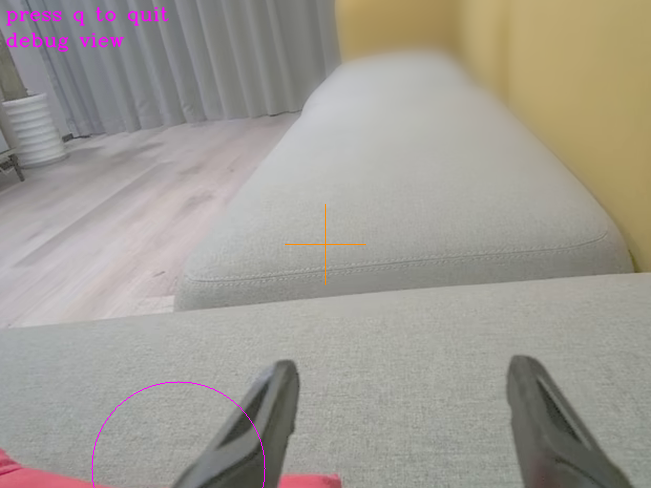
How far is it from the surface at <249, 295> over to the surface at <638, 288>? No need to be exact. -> 41 cm
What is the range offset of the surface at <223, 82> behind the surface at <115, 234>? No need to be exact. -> 179 cm
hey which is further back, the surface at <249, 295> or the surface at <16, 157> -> The surface at <16, 157>
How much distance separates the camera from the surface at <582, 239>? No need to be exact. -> 57 cm
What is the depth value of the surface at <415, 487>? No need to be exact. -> 23 cm
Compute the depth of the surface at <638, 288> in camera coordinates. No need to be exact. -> 39 cm
